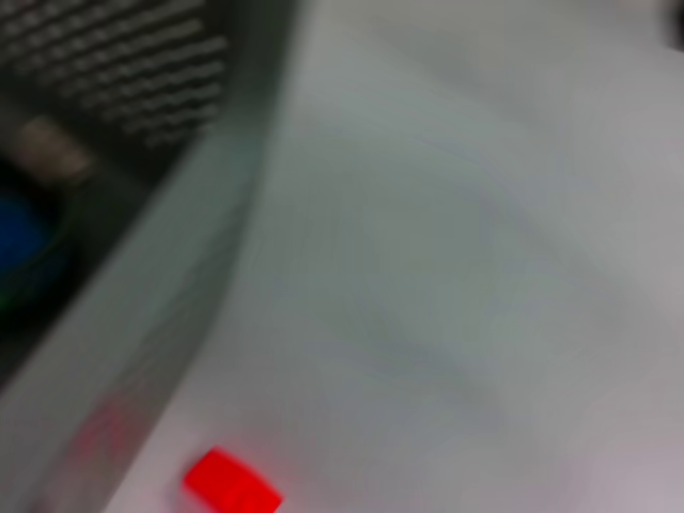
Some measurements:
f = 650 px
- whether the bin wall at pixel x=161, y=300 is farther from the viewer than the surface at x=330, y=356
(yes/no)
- no
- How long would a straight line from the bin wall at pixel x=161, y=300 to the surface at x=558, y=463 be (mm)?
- 235 millimetres
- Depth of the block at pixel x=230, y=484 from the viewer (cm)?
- 22.5 centimetres
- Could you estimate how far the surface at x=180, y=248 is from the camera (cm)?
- 10.4 centimetres
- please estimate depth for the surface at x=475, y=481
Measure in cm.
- 26.7 centimetres
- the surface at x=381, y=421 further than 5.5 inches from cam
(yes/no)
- yes
